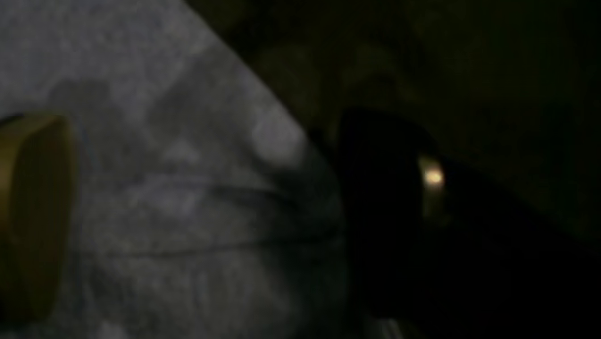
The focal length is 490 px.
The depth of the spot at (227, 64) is 0.11m.
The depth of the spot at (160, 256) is 0.11m.
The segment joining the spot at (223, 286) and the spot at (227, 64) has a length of 0.05m.
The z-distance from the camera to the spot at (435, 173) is 0.08m.
